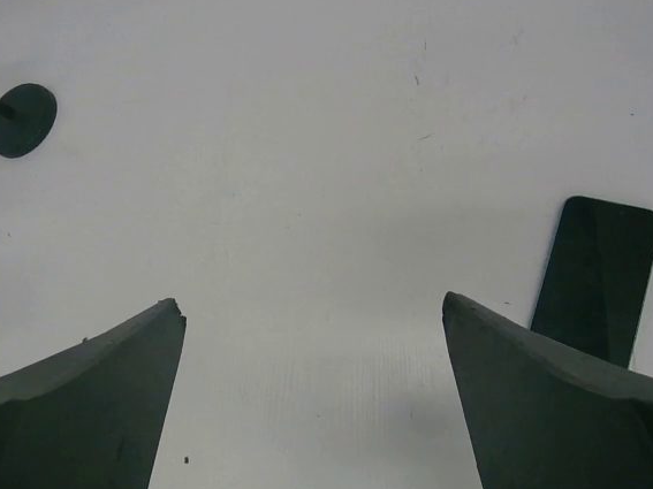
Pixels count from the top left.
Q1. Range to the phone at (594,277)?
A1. Estimated at 35.0cm.

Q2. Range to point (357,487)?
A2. Estimated at 35.6cm.

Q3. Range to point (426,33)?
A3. Estimated at 46.9cm.

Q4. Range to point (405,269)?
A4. Estimated at 40.0cm.

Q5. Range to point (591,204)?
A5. Estimated at 36.5cm.

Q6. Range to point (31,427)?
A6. Estimated at 6.9cm.

